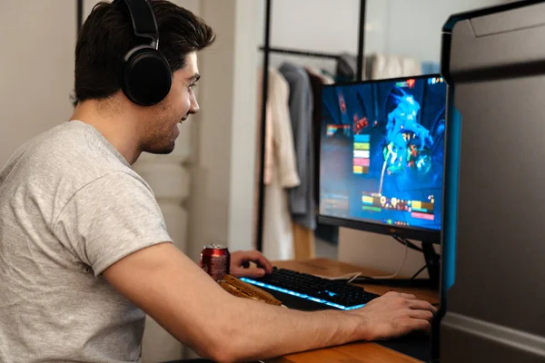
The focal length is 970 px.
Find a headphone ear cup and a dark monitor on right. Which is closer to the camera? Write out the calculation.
Headphone ear cup: at (145, 76), depth ≈ 168.8 cm
Dark monitor on right: at (384, 156), depth ≈ 207.8 cm
Depths: 168.8 < 207.8
Closer to the camera: headphone ear cup
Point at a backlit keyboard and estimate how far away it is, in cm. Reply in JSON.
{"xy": [312, 291], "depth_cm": 190.6}
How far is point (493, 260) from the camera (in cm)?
131.3
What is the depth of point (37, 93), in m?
3.039
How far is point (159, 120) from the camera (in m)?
1.792
